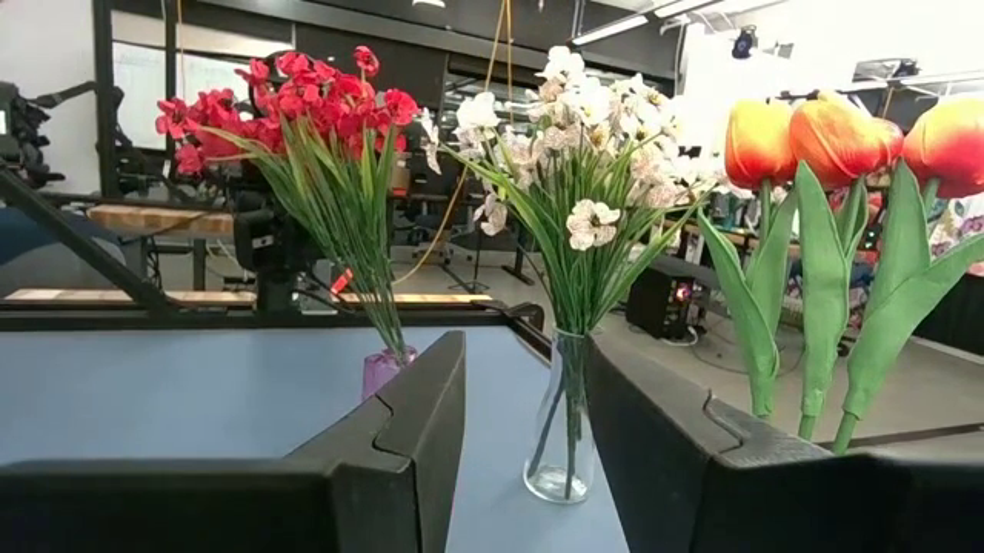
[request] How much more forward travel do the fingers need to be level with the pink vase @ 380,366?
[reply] 312 mm
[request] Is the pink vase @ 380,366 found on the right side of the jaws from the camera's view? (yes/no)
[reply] no
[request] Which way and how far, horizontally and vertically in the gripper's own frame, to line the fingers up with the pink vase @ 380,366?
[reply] 114 mm to the left / 193 mm down
